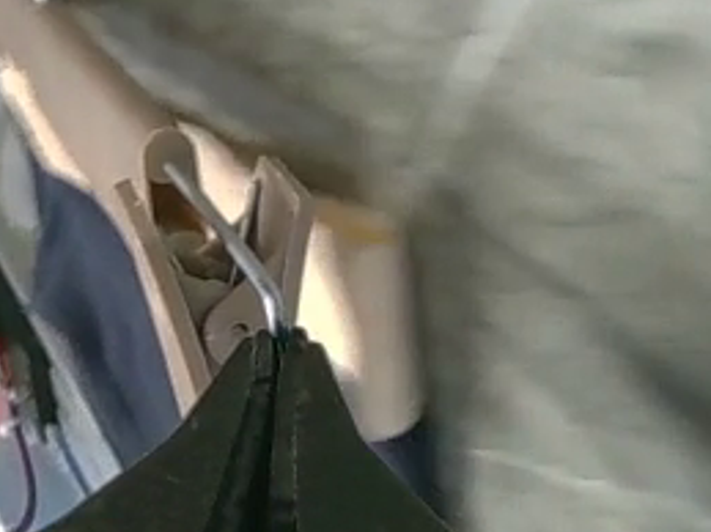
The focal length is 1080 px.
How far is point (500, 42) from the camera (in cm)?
14.8
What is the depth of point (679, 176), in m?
0.126
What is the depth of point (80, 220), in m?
0.370
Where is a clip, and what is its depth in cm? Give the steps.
Location: (223, 281)
Endpoints: (142, 280), (312, 227)
Size in the image = √((312 − 142)² + (280 − 227)²) = 178 px
Real size ≈ 2.8 cm
Distance from the camera = focal length × real size ÷ size in the image = 1080 × 2.8 ÷ 178 = 17.0 cm
